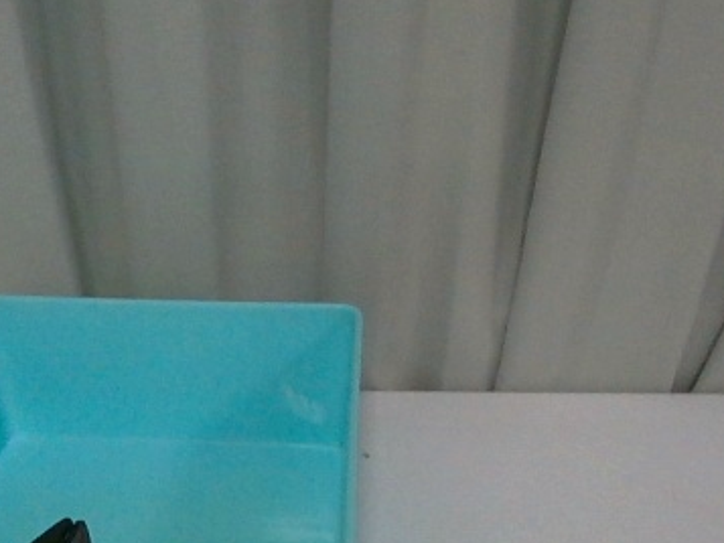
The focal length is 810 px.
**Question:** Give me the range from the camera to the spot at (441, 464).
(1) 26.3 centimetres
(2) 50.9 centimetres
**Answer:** 2

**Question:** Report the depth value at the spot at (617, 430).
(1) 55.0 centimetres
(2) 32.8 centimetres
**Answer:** 1

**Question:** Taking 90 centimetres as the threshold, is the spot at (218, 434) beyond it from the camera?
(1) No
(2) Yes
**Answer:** 1

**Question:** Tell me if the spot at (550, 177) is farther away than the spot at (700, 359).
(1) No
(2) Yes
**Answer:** 1

